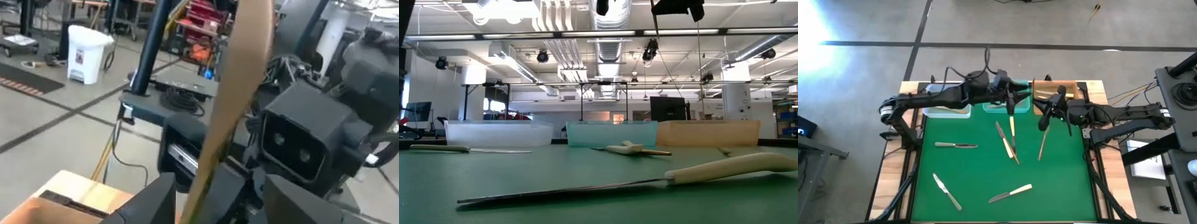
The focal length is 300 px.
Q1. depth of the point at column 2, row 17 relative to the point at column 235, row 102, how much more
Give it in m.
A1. 4.26 m.

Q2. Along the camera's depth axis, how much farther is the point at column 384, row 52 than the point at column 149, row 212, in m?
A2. 0.14 m.

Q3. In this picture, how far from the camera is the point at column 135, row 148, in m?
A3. 2.74 m.

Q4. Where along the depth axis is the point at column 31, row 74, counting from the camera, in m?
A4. 3.49 m.

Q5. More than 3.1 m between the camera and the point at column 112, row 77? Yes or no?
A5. Yes.

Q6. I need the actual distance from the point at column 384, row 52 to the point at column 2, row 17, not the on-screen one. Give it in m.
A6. 5.27 m.

